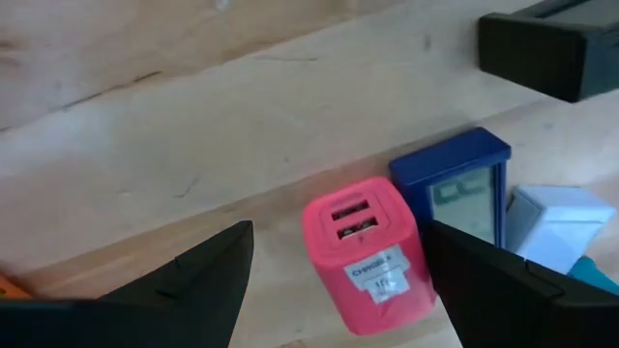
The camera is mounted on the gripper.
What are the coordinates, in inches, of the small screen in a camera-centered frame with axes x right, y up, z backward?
(1.9, -0.2, -3.9)
